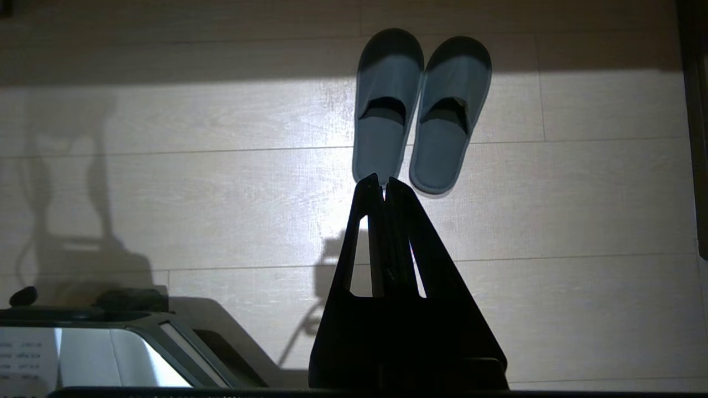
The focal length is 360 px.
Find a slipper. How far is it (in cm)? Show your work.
Location: (458, 72)
Endpoints: (425, 192), (468, 37)
Apparent span = √((468 - 425)² + (192 - 37)²) = 161 px
Real span ≈ 26.8 cm
Depth = focal length × real span / apparent span = 360 × 26.8 / 161 = 59.9 cm
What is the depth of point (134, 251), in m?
0.59
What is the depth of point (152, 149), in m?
0.60
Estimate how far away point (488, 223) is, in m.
0.59
